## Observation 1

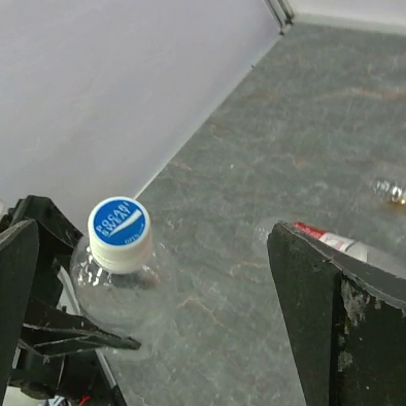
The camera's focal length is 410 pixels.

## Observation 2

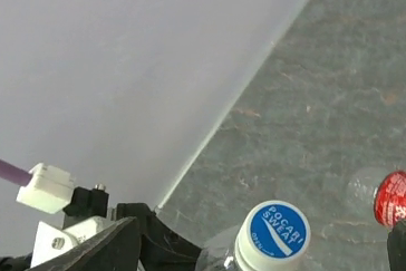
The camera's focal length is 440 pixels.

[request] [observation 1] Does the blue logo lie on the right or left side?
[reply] Left
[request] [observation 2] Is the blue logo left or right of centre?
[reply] Right
